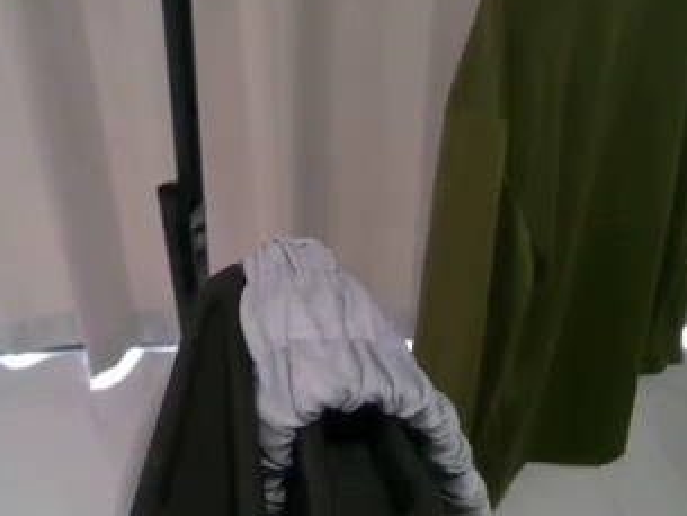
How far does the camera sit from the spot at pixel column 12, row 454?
1.23 m.
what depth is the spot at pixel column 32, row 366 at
1.40 m.
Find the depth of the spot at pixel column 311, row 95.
1.23 m.
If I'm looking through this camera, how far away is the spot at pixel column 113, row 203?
1.30 m.
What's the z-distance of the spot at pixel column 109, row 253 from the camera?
1.34 m.
